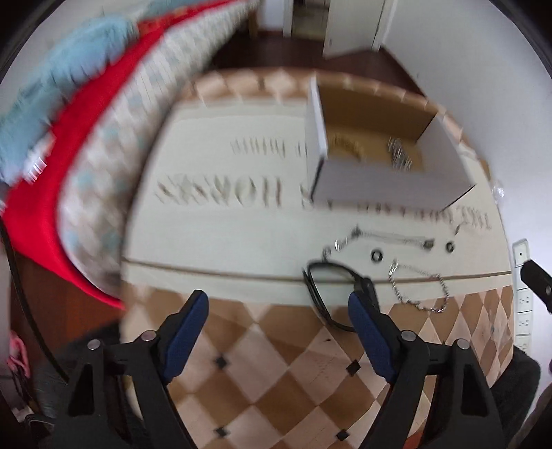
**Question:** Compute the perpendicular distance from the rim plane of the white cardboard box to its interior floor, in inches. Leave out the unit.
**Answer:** 3

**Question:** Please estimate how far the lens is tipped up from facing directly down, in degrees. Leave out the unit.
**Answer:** 22

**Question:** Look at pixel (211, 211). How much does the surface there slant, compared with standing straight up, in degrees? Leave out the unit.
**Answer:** 90

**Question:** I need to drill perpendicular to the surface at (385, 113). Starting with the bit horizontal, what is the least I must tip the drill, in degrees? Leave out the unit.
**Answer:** 3

